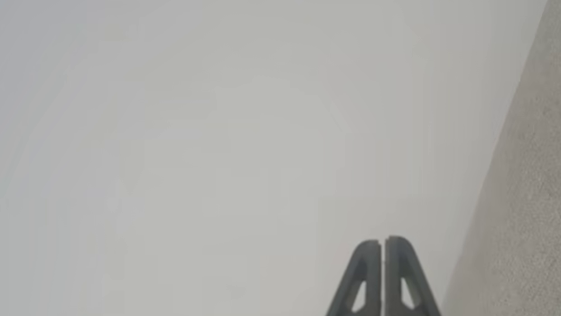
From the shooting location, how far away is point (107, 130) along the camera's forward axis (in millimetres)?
567

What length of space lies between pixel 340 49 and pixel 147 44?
206 millimetres

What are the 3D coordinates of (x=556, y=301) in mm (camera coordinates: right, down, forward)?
(155, 81, 224)

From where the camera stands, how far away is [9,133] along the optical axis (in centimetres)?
58.3

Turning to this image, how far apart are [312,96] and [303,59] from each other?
4.4 centimetres

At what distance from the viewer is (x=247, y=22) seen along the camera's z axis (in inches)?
19.91

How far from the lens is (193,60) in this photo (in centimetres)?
52.4

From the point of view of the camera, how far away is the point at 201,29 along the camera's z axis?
20.13 inches

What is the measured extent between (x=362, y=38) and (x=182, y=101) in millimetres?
217

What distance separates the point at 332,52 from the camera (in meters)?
0.507

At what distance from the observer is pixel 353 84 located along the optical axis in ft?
1.704

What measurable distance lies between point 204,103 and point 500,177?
341mm

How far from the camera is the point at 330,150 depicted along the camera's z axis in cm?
55.5

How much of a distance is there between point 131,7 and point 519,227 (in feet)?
1.428

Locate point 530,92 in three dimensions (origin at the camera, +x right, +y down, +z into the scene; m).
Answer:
(0.186, -0.050, 0.307)

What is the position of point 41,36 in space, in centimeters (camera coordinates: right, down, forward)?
(-24.4, -12.6, 52.5)

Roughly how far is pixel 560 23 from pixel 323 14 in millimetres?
267

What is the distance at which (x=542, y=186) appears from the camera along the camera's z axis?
0.263m
